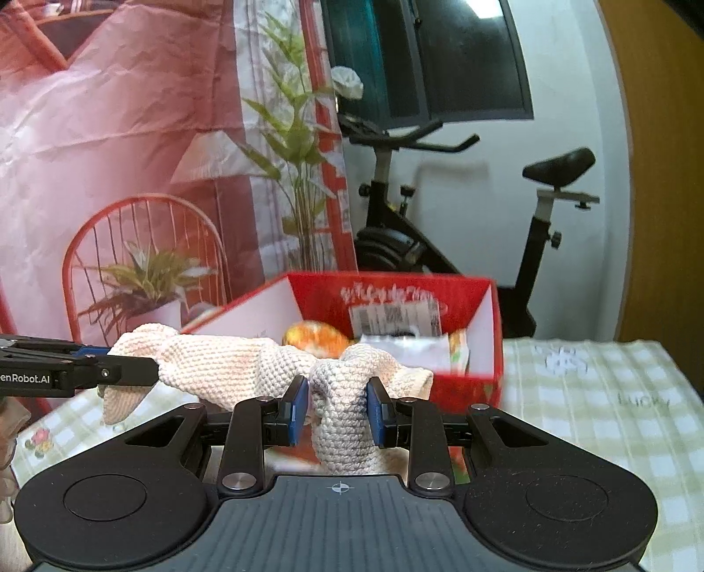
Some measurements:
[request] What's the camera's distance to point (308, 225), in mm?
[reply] 997 millimeters
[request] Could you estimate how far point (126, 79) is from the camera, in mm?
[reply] 479 millimeters
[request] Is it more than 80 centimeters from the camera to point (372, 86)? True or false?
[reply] True
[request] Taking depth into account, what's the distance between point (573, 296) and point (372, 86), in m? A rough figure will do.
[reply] 1.41 meters
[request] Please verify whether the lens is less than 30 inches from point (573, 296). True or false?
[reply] False
